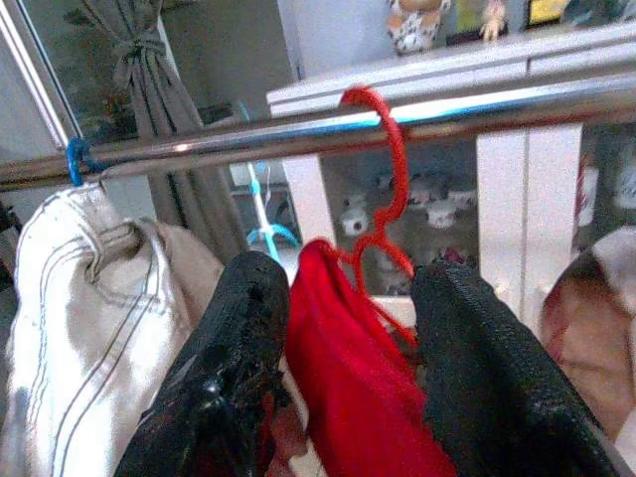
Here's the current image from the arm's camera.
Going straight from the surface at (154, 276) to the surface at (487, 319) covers 19.9 centimetres.
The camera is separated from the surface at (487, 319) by 7.0 centimetres.
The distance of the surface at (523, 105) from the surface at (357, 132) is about 6.6 centimetres.
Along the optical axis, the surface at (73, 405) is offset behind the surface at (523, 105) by 2.7 centimetres.
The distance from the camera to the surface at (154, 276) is 22.7 centimetres.
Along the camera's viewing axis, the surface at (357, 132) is 17.9 centimetres out.
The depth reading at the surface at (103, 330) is 19.2 centimetres.
